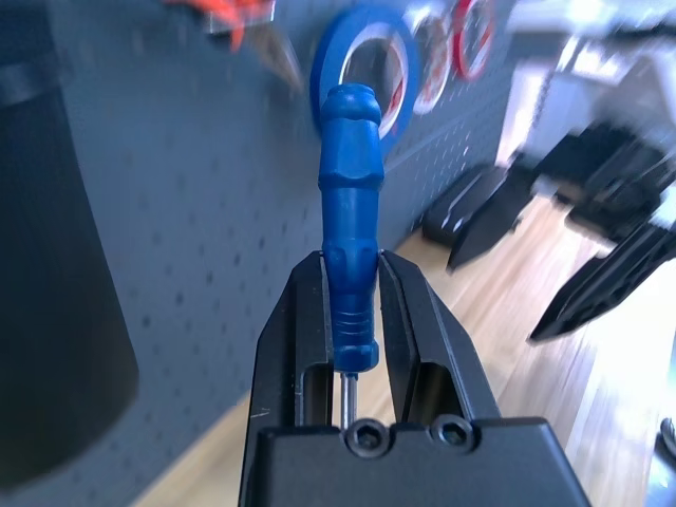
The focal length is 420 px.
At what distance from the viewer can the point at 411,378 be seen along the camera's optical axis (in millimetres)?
85

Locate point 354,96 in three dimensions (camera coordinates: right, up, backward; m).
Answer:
(0.005, 0.049, -0.128)

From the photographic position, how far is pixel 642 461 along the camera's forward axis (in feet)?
1.039

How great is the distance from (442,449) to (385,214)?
380 mm

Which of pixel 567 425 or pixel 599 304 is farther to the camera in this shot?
pixel 567 425

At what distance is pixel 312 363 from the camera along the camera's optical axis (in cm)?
8.2

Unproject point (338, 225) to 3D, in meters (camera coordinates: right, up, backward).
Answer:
(0.000, 0.009, -0.125)

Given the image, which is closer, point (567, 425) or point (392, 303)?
point (392, 303)

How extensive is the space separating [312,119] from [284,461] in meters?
0.256

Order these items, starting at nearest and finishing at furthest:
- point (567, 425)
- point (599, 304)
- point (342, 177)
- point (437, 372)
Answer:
point (437, 372) → point (342, 177) → point (599, 304) → point (567, 425)

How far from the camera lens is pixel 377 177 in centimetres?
12.6

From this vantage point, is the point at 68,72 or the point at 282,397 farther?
the point at 68,72

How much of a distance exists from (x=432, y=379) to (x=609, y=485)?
0.317 metres

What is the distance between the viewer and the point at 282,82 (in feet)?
0.825

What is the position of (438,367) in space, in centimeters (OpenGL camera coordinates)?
(2.0, -2.2, -8.2)

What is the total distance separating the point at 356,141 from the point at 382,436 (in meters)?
0.090

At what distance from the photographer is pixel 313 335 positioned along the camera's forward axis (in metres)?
0.090

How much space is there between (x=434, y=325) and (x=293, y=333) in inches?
1.23

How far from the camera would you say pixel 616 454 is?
320mm

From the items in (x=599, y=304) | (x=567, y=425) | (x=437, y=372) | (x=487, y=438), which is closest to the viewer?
(x=487, y=438)

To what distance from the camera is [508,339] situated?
1.345ft

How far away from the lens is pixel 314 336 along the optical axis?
0.089m
